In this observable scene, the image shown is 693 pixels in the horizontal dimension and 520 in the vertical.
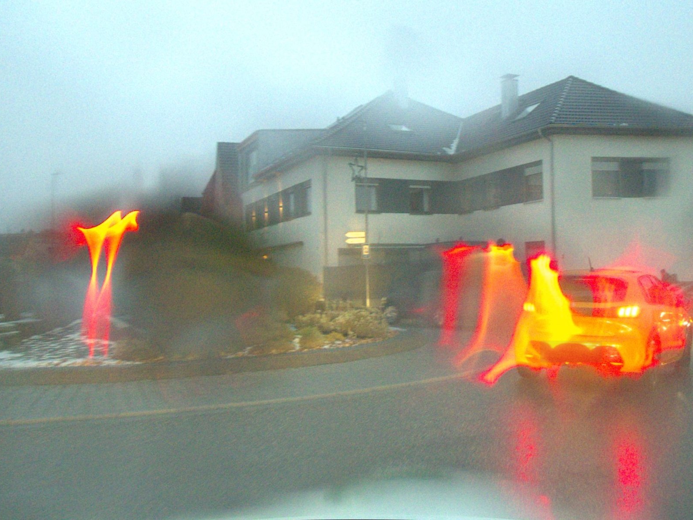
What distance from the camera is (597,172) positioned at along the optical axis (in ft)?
100

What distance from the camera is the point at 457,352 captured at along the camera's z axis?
1217cm

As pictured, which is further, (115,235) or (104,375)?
(115,235)

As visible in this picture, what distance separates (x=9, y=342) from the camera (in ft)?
34.9

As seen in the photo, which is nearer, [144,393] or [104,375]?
[144,393]

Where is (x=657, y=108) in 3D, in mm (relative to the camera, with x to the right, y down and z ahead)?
(14211, -6574, 31727)

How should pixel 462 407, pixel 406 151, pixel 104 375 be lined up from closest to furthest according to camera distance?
1. pixel 462 407
2. pixel 104 375
3. pixel 406 151

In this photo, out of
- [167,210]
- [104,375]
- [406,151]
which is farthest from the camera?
[167,210]

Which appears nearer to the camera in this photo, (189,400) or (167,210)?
(189,400)

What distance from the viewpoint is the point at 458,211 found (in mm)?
37098

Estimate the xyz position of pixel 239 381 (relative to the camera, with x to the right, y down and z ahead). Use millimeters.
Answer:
(-1347, 1460, 8856)

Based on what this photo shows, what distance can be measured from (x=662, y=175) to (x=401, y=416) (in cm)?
2793

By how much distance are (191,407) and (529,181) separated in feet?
89.5

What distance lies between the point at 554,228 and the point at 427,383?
22.9 metres

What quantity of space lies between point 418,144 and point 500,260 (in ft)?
25.2

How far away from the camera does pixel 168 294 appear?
43.6 ft

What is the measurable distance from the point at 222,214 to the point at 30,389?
49.9 metres

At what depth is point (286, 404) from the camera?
7.67 meters

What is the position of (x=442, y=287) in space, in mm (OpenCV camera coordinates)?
(2904, 804, 21244)

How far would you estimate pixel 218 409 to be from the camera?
24.0 feet

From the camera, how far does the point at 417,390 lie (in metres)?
8.34

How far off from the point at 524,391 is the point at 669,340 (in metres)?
2.17

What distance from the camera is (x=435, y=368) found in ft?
32.8
